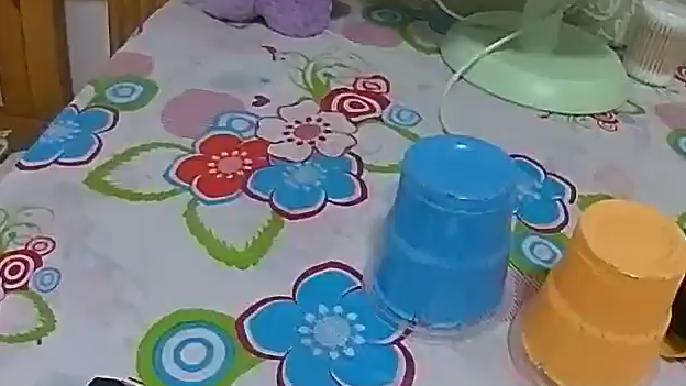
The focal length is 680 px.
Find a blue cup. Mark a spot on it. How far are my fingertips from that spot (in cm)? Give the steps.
Where the fingertips would meet: pixel (416, 366), depth: about 13.1 cm
Blue cup: pixel (444, 244), depth: about 30.0 cm
Ahead = object depth - fingertip depth = 30.0 - 13.1 = 16.9 cm
Right of the fingertips: about 1.2 cm
Down from the fingertips: about -1.1 cm
Total distance = sqrt(ahead^2 + right^2 + down^2) = sqrt(16.9^2 + 1.2^2 + (-1.1)^2) = 17.0 cm
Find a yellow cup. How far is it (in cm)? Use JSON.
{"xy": [597, 328], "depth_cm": 28.0}
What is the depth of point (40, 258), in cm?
31.7
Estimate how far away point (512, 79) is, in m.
0.547
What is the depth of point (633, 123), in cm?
55.6
